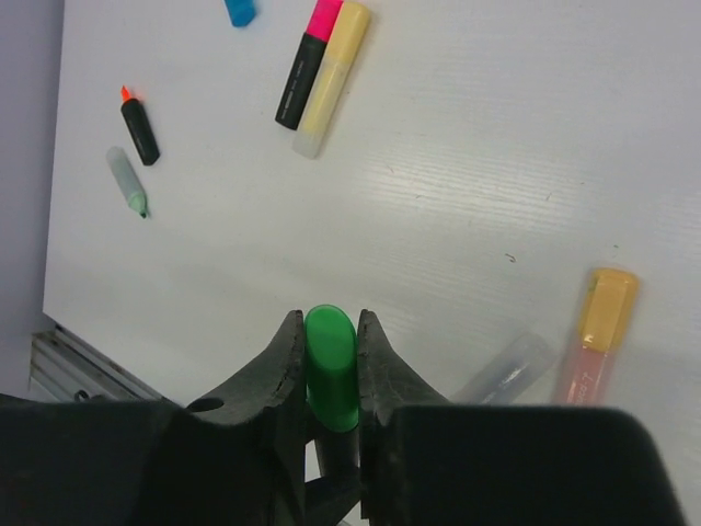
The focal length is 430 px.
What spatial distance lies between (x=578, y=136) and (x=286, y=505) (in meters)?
0.250

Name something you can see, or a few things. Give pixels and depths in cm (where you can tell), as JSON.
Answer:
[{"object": "mint pen", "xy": [127, 181], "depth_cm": 48.3}, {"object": "yellow pen", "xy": [329, 77], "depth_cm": 32.6}, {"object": "pink-capped black pen", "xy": [307, 66], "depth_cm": 33.7}, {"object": "green cap", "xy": [331, 367], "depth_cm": 12.2}, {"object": "blue cap", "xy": [241, 11]}, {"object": "clear pen", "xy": [504, 367]}]

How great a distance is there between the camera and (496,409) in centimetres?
3.4

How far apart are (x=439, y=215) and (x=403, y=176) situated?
4.0 cm

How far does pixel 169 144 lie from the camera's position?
455 millimetres

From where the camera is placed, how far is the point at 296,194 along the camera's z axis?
1.199 feet

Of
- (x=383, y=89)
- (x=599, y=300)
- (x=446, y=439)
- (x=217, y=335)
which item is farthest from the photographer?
(x=217, y=335)

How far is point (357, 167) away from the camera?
13.07 inches

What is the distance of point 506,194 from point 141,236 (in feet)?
1.314

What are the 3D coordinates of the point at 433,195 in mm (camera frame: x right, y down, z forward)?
(56, -49, 299)

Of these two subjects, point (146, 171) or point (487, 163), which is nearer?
point (487, 163)

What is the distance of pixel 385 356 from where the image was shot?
10.1 cm

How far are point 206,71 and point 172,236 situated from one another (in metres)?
0.170

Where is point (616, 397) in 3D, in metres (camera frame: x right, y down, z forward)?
(0.150, 0.074, 0.244)

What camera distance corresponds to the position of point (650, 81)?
0.753 feet

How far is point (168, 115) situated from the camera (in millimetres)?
456

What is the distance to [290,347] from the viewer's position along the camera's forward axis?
0.354 feet

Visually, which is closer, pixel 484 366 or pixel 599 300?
pixel 599 300
